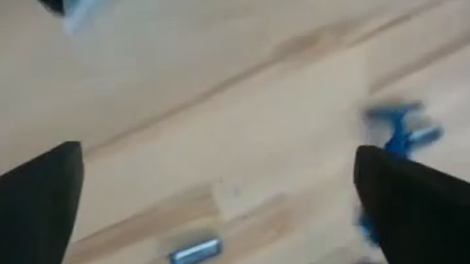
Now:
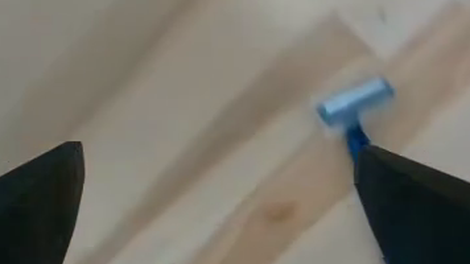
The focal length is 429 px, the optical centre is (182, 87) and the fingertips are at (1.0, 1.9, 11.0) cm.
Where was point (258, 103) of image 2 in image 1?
[125, 233]
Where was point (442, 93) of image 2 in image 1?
[246, 250]
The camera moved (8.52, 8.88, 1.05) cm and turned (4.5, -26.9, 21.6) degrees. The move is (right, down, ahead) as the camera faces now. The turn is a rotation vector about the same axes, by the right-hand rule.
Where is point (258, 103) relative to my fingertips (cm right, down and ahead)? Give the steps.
Same point in image 1: (125, 233)
Lens distortion: small
Corrected for the turn = (125, 233) rotated by (-4.5, 26.9, -21.6) degrees = (403, 257)
Disparity in y = 257 - 103 = 154 px
Pixels from centre = 257 - 87 = 170 px
Depth = (focal length * move down - pixels from centre * move ahead) / disparity = (429 * 8.88 - 170 * 1.05) / 154 = (3809.52 - 178.5) / 154 = 3631.02 / 154 = 23.6 cm
Right of the camera = (x - centre x) * depth / focal length = (258 - 182) * 23.6 / 429 = 4.2 cm
Down from the camera = (y - centre y) * depth / focal length = (103 - 87) * 23.6 / 429 = 0.9 cm
Offset = (right, down, depth) - fingertips = (4.2, 0.9, 23.6) - (1.0, 1.9, 11.0) = (3.2, -1.0, 12.6) cm
Between the fingers? no
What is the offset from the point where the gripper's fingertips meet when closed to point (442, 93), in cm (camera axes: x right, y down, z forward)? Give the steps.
Same point in image 1: (246, 250)
Lens distortion: small
Corrected for the turn = (246, 250) rotated by (-4.5, 26.9, -21.6) degrees = (578, 247)
Disparity in y = 247 - 93 = 154 px
Pixels from centre = 247 - 87 = 160 px
Depth = (focal length * move down - pixels from centre * move ahead) / disparity = (429 * 8.88 - 160 * 1.05) / 154 = (3809.52 - 168) / 154 = 3641.52 / 154 = 23.6 cm
Right of the camera ~ 14.5 cm
Down from the camera ~ 0.3 cm
Offset = (right, down, depth) - fingertips = (14.5, 0.3, 23.6) - (1.0, 1.9, 11.0) = (13.5, -1.6, 12.6) cm
Between the fingers? no
